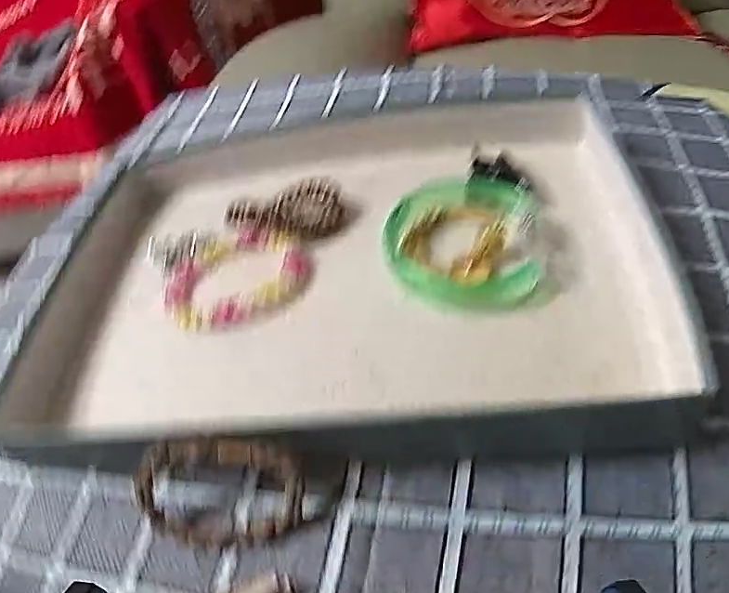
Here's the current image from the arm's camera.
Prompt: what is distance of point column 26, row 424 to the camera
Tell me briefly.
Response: Maybe 234 mm.

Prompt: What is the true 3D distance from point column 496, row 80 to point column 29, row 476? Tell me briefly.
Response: Close to 395 mm.

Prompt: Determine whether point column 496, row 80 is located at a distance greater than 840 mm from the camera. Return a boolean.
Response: false

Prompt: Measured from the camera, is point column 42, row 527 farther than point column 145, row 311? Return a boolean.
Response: false

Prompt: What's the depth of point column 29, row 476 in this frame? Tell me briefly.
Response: Depth: 229 mm.

